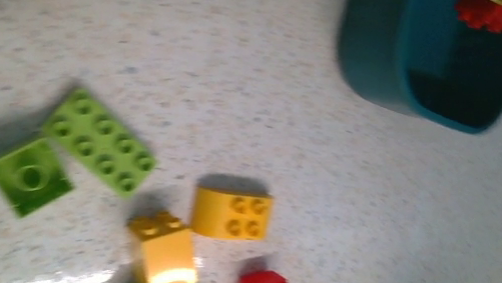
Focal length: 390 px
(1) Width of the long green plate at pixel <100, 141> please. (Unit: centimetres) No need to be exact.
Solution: 3
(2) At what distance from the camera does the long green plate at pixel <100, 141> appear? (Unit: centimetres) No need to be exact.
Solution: 22
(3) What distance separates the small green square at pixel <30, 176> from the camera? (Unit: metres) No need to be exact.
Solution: 0.20
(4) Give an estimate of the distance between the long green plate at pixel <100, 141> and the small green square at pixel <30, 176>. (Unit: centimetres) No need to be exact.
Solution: 4
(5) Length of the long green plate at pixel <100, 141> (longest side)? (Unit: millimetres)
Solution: 63
